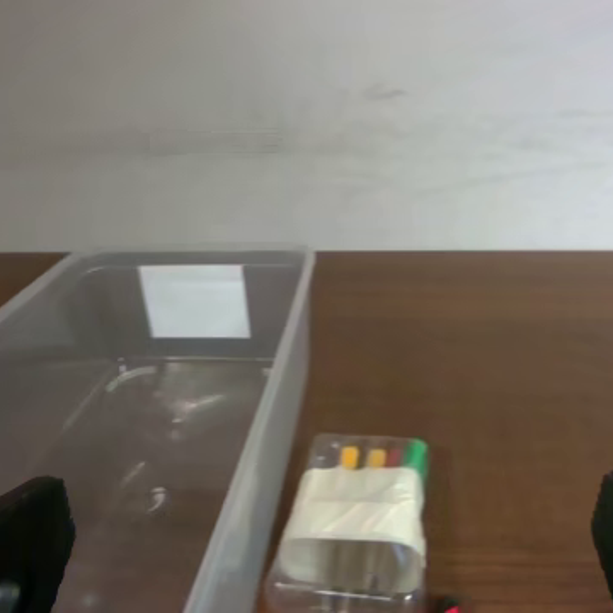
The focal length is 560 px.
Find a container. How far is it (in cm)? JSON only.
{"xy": [348, 567], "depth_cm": 27.1}
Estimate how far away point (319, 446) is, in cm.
33.1
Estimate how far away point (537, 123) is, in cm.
55.4
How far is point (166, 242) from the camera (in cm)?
67.2
